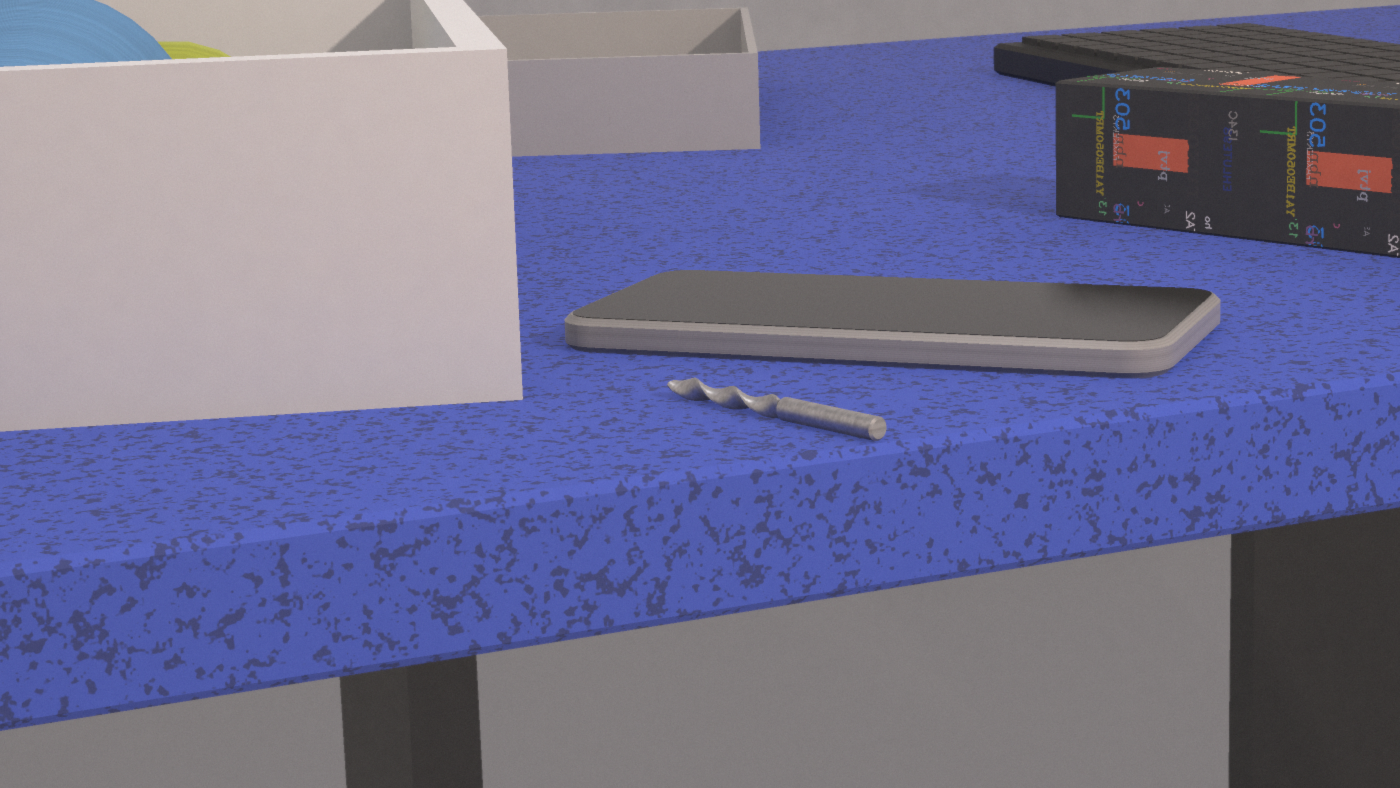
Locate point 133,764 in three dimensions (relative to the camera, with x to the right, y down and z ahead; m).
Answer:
(-0.642, 0.420, 3.135)

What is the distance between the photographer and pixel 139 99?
1.867ft

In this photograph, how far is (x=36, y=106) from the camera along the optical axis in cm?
56.6

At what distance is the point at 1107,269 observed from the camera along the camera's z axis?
0.729m

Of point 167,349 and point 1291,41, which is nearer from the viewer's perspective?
point 167,349

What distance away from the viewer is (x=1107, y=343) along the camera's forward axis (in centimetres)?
59.5

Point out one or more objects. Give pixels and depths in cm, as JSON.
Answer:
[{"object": "phone", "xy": [901, 322], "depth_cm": 62.2}]

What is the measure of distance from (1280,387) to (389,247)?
0.190 metres

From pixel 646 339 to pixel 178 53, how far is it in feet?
0.564

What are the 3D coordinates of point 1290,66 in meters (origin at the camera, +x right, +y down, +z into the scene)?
(0.225, -0.125, 1.057)

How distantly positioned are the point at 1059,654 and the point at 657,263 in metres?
2.726

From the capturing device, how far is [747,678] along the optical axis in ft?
11.056

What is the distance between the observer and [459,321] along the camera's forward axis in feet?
1.930

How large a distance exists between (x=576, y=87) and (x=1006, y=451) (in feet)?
1.534

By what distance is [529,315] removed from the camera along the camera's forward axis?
690 millimetres

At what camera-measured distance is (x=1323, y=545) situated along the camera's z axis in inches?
89.92

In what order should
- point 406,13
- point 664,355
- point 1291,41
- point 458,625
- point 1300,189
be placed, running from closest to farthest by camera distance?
1. point 458,625
2. point 664,355
3. point 1300,189
4. point 406,13
5. point 1291,41

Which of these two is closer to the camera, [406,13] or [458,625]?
[458,625]
